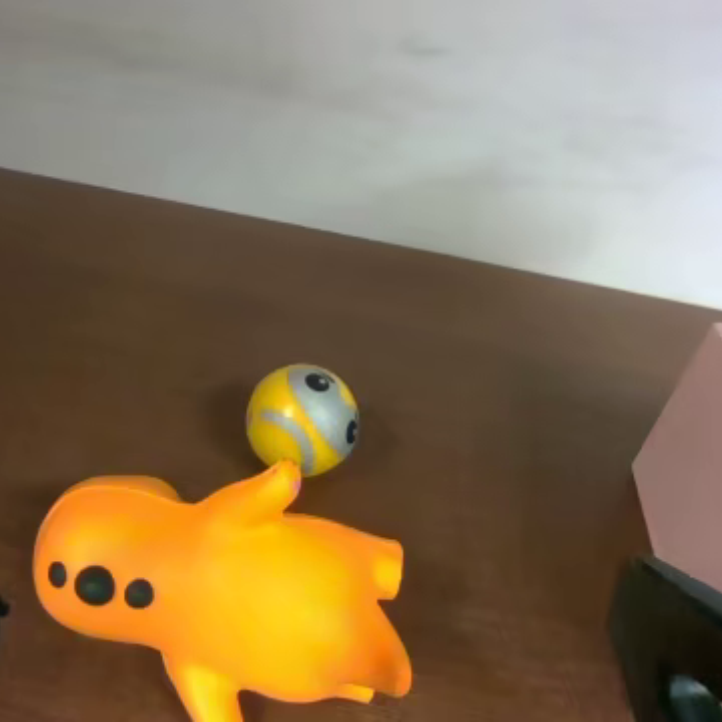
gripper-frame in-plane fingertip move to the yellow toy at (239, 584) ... left 2.3 cm, down 9.4 cm
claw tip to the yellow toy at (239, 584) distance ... 13.5 cm
